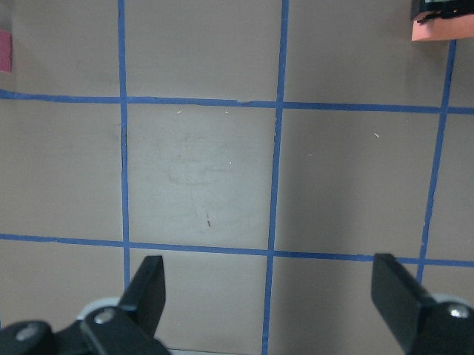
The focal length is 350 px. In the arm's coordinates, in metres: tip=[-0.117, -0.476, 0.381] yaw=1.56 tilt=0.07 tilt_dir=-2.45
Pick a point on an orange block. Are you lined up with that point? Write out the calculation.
Orange block: pixel (460, 27)
Spot straight below the gripper: (266, 162)
Error right in the image: about 0.242 m
Error up in the image: about 0.175 m
Image right, in the arm's axes = (cos(yaw), sin(yaw)) = (cos(1.56), sin(1.56)) = (0.011, 1.000)
Image up, in the arm's axes = (-sin(yaw), cos(yaw)) = (-1.000, 0.011)
Move = error right * image right + error up * image up = 0.242 * (0.011, 1.000) + 0.175 * (-1.000, 0.011) = (-0.172, 0.244) m
Goal = tip + move = (-0.117, -0.476) + (-0.172, 0.244) = (-0.289, -0.232) m
Distance to move = sqrt((-0.172)^2 + 0.244^2) = 0.299 m
Lined up (within 0.02 m)? 0.299 >= 0.02, so no
